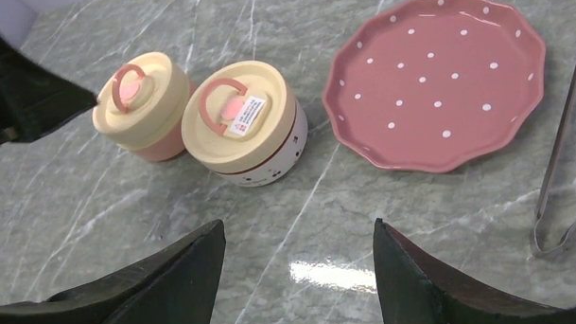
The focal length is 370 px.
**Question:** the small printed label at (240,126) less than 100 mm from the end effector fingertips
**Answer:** nope

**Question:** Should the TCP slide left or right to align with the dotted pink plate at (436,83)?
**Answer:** right

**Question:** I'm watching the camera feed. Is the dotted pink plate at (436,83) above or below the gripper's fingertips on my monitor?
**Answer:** above

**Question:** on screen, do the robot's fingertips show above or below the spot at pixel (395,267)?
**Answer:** above

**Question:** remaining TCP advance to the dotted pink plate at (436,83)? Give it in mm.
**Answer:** about 216 mm

